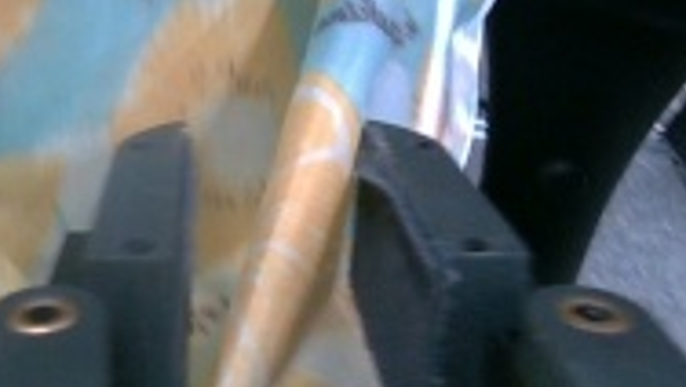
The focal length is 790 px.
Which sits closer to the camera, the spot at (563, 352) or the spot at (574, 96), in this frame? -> The spot at (563, 352)
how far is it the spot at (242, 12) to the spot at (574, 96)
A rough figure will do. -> Around 266 millimetres
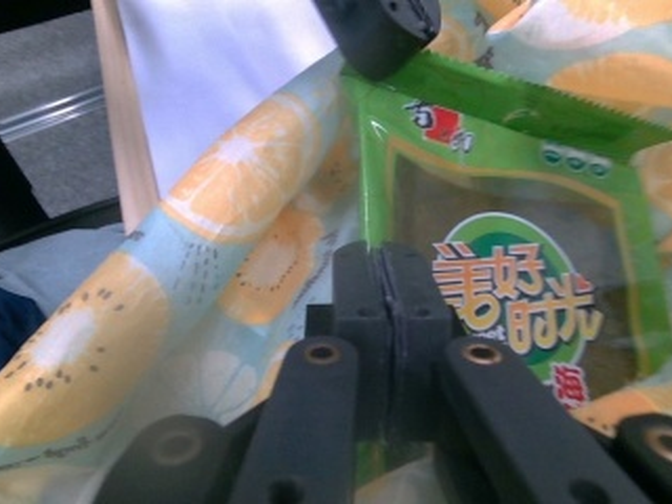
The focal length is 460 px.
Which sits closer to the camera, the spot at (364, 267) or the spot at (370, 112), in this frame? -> The spot at (364, 267)
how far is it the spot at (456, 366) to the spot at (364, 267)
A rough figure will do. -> Around 34 millimetres
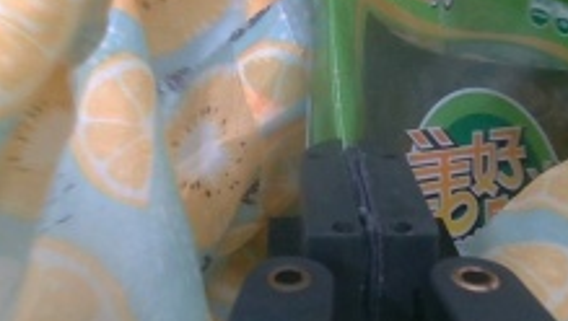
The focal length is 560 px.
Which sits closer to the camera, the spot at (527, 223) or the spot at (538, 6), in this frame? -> The spot at (527, 223)
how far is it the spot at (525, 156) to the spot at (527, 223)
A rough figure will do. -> Around 35 millimetres
